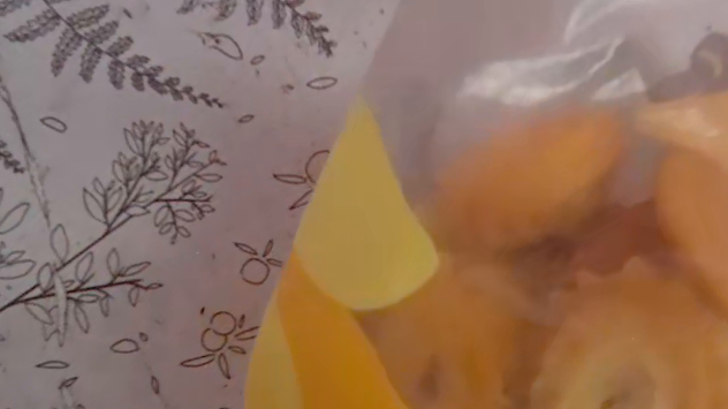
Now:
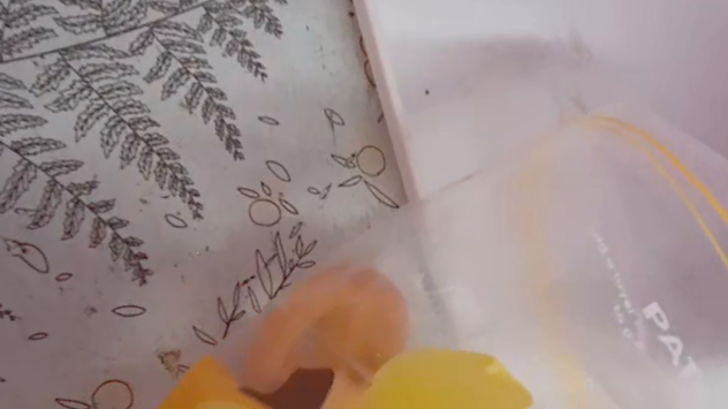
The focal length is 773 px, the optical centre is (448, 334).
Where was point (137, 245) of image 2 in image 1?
[316, 20]
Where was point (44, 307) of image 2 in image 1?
[246, 91]
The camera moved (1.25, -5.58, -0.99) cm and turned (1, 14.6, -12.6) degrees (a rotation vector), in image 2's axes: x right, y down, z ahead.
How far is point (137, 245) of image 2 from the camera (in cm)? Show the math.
Same point in image 1: (316, 20)
Lens distortion: small, but non-square pixels can throw off triangulation
Depth ≈ 17.9 cm
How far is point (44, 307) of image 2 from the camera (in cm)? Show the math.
Same point in image 1: (246, 91)
Lens distortion: small, but non-square pixels can throw off triangulation
Depth ≈ 16.9 cm
